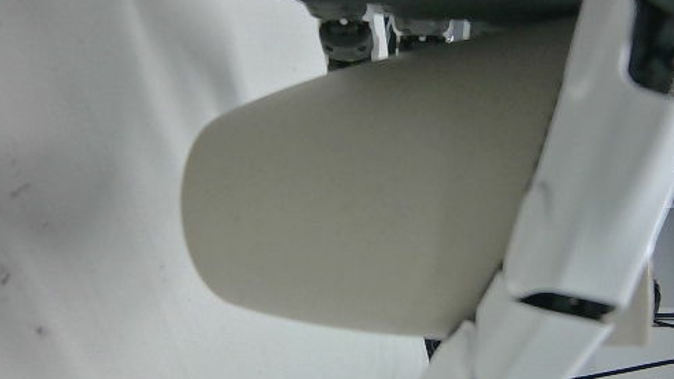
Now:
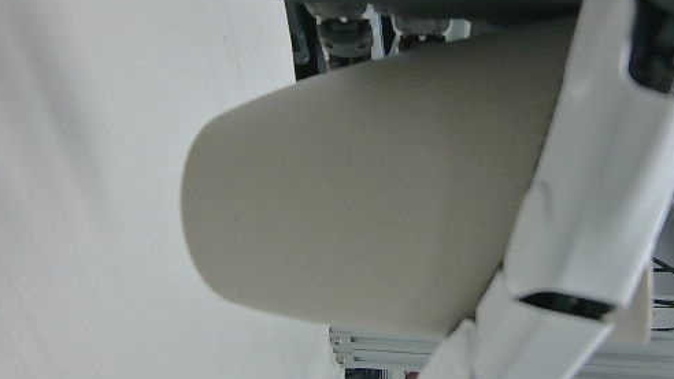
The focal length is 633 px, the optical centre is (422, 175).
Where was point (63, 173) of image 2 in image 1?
[264, 316]
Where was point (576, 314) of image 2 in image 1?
on the gripper
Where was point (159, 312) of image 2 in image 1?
out of view
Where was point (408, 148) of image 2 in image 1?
moved
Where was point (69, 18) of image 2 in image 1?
hidden
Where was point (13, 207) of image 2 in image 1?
[235, 363]
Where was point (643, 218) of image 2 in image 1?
on the gripper
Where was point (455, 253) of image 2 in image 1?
moved
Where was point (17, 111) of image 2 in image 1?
hidden
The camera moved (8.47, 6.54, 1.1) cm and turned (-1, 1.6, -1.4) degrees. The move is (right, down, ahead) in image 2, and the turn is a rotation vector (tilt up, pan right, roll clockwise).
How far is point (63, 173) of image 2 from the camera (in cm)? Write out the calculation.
Same point in image 1: (264, 316)
Lens distortion: small
With the camera's turn undone = (264, 316) rotated by (1, -1.6, 1.4) degrees = (242, 301)
Disparity in x = 242 − 63 = 179 px
Pixels from centre = 242 − 422 = -180 px
Depth = (focal length × move right − pixels from centre × move ahead) / disparity = (633 × 8.47 − (-180) × 1.1) / 179 = (5361.51 − (-198)) / 179 = 5559.51 / 179 = 31.1 cm
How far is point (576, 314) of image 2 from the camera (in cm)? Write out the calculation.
Same point in image 1: it moves with the camera, so can't triangulate
Estimated depth ≈ 8.7 cm
